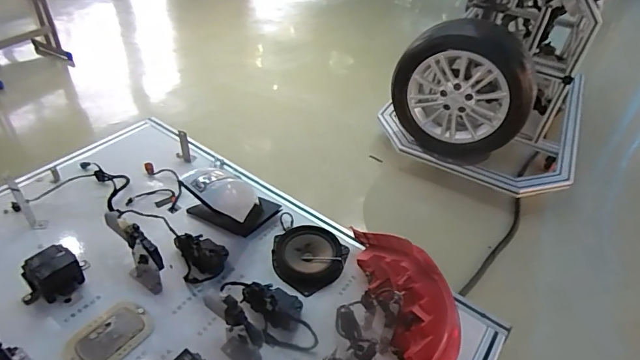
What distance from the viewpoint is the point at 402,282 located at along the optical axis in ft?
2.658

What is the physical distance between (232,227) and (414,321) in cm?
53.6

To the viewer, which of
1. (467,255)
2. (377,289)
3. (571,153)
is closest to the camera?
(377,289)

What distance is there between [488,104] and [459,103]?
0.117 metres

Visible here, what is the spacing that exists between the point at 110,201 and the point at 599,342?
1.475m

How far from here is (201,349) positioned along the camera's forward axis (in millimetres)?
859

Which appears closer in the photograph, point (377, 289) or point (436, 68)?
point (377, 289)

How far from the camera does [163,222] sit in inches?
39.69

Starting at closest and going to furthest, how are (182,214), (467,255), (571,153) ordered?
(182,214), (467,255), (571,153)

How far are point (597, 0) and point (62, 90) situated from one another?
2.786 metres

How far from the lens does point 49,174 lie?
115.4 cm

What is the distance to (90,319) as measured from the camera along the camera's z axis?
88.0cm

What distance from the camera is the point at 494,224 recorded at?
5.822ft

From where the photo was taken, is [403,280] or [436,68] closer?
[403,280]

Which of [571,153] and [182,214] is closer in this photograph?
[182,214]

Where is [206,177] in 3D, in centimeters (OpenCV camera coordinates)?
(-23.1, -0.6, 85.5)

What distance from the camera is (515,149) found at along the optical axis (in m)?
2.141

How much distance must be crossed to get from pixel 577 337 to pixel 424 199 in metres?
0.783

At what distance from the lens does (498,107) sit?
1.714 meters

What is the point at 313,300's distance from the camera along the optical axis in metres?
0.954

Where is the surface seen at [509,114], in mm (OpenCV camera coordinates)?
(765, -264, 1692)

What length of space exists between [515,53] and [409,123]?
515 mm

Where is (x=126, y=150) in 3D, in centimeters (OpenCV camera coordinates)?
(-58.3, -8.9, 126.2)
